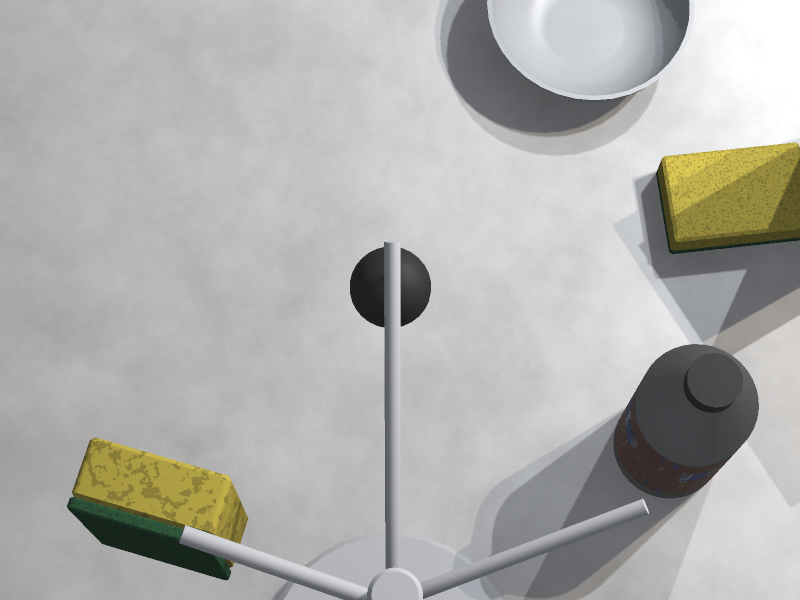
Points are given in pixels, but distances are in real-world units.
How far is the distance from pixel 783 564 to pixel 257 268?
377 millimetres

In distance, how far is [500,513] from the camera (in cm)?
112.1

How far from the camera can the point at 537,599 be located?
3.629 ft

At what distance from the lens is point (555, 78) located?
46.97 inches

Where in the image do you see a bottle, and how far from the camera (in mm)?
(685, 420), 996 mm

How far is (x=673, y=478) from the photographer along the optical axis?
106.6 centimetres

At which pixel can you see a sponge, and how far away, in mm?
(730, 197), 1152 mm

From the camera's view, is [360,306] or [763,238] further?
[763,238]

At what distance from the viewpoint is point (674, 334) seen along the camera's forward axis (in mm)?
1155

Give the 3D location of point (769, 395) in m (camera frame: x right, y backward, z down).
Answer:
(0.232, -1.144, 0.060)

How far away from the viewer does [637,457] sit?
1.073m

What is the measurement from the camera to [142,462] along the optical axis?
85.6 cm

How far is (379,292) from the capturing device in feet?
2.845

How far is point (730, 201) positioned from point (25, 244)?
17.74 inches

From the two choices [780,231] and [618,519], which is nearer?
[618,519]

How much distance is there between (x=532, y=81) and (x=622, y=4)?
104 millimetres

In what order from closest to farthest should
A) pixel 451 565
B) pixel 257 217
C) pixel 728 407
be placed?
pixel 728 407 < pixel 451 565 < pixel 257 217

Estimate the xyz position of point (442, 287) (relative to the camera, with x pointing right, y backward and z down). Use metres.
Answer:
(0.027, -1.162, -0.008)

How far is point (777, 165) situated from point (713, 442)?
236 millimetres
